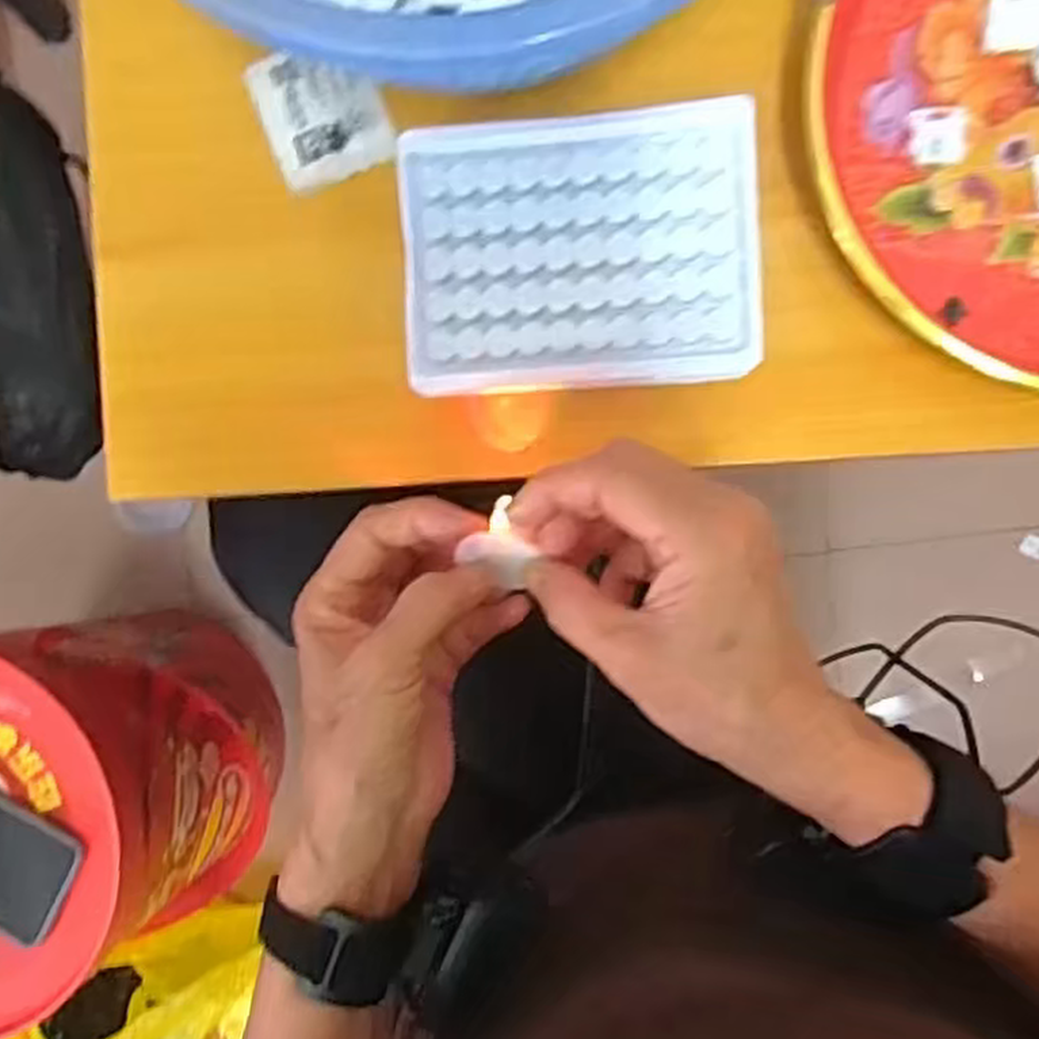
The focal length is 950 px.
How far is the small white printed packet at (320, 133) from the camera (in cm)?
39.0
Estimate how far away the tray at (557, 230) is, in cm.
36.6
